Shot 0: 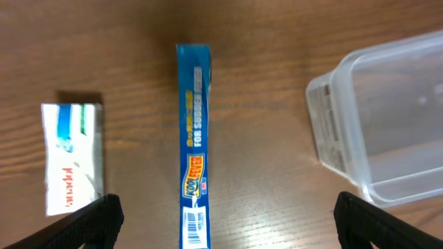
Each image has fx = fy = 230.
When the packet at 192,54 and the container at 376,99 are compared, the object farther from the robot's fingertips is the container.
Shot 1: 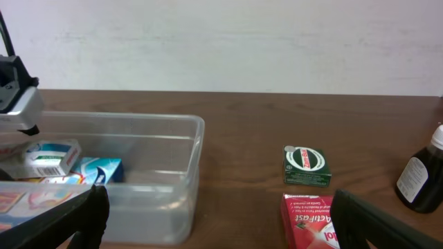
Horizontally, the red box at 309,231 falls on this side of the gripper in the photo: right
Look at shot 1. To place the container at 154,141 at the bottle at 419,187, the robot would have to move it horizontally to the right in the image.
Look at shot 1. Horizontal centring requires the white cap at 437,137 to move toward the left.
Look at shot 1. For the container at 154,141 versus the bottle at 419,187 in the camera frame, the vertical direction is up.
